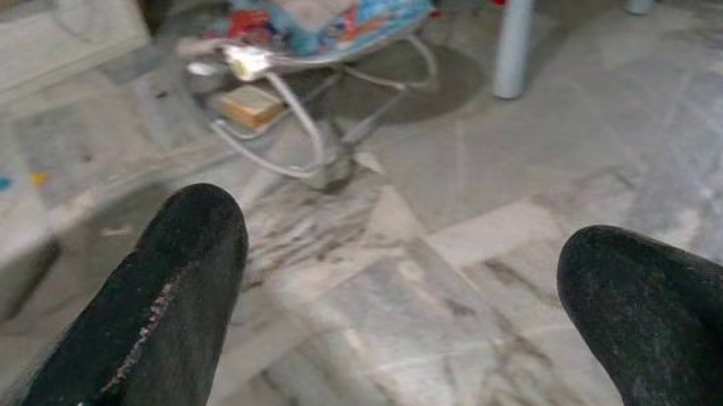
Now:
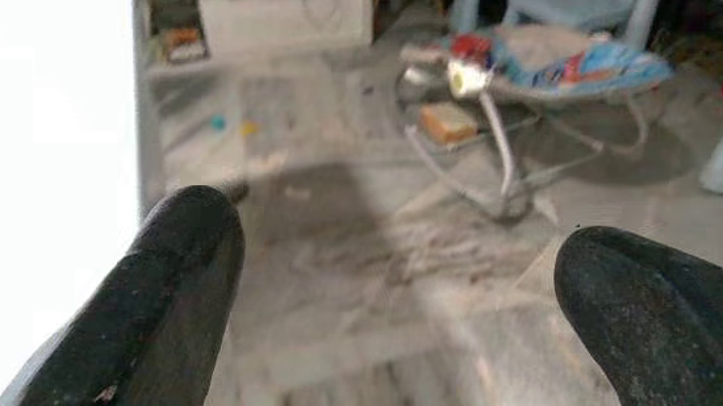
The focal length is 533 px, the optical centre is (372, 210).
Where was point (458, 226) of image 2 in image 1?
[291, 209]
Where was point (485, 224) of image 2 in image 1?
[316, 197]
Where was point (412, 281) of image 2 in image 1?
[262, 281]
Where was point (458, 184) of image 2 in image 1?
[279, 166]
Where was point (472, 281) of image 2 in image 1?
[320, 259]
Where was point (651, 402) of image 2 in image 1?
on the gripper
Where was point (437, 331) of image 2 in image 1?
[300, 321]
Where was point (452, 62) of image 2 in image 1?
[230, 48]
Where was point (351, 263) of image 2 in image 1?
hidden
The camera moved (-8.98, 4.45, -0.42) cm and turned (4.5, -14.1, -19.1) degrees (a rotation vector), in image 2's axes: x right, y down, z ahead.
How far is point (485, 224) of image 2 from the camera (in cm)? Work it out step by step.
In image 1: (316, 197)
Lens distortion: small
Without the rotation = (316, 197) rotated by (-4.5, 14.1, 19.1) degrees = (446, 243)
Disparity in x = 446 − 485 = -39 px
Pixels from centre = 446 − 372 = 74 px
Depth = (focal length × move right − pixels from centre × move ahead) / disparity = (533 × (-8.98) − 74 × (-0.42)) / (-39) = (-4786.34 − (-31.08)) / (-39) = -4755.26 / (-39) = 121.9 cm
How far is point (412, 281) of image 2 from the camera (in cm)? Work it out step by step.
In image 1: (262, 281)
Lens distortion: small
Without the rotation = (262, 281) rotated by (-4.5, 14.1, 19.1) degrees = (368, 303)
Disparity in x = 368 − 412 = -44 px
Pixels from centre = 368 − 372 = -4 px
Depth = (focal length × move right − pixels from centre × move ahead) / disparity = (533 × (-8.98) − (-4) × (-0.42)) / (-44) = (-4786.34 − 1.68) / (-44) = -4788.02 / (-44) = 108.8 cm
